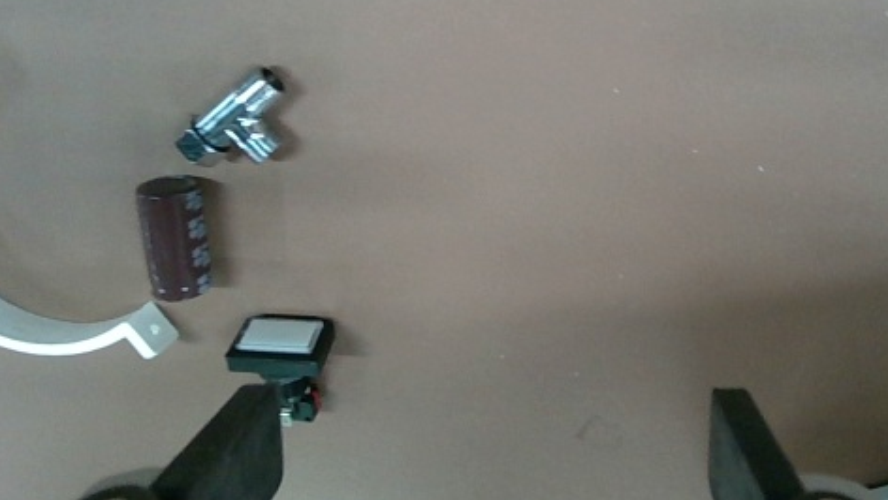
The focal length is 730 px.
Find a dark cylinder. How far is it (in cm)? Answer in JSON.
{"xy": [172, 224], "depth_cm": 37.0}
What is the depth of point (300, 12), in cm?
35.7
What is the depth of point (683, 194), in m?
0.379
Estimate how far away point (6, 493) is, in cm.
45.9
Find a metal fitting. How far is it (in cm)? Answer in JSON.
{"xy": [236, 121], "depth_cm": 35.7}
